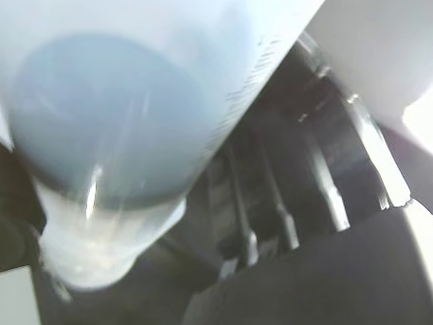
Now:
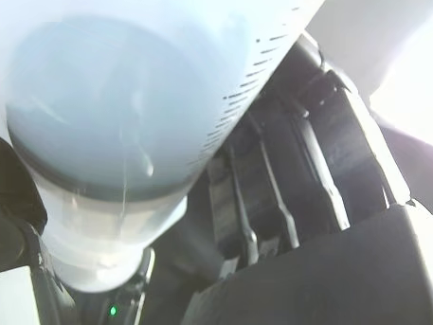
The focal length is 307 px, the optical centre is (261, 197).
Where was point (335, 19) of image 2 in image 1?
[389, 42]
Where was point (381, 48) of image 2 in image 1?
[422, 74]
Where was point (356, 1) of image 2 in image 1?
[412, 30]
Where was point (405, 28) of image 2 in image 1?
out of view
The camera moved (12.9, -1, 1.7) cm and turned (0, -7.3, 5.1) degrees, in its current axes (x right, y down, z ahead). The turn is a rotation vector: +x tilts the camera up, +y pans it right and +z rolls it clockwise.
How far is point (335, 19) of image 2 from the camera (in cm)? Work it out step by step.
Same point in image 1: (389, 42)
Lens distortion: small
Corrected for the turn = (389, 42) rotated by (0, 7.3, -5.1) degrees = (422, 19)
Shift in x = 422 - 335 = 87 px
Pixels from centre = 422 - 261 = 161 px
Depth = (focal length * move right - pixels from centre * move ahead) / shift = (307 * 12.9 - 161 * 1.7) / 87 = (3960.3 - 273.7) / 87 = 3686.6 / 87 = 42.4 cm
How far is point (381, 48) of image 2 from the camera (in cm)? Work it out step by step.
Same point in image 1: (422, 74)
Lens distortion: small
Corrected for the turn = (422, 74) rotated by (0, 7.3, -5.1) degrees = (463, 48)
Shift in x = 463 - 381 = 82 px
Pixels from centre = 463 - 261 = 202 px
Depth = (focal length * move right - pixels from centre * move ahead) / shift = (307 * 12.9 - 202 * 1.7) / 82 = (3960.3 - 343.4) / 82 = 3616.9 / 82 = 44.1 cm
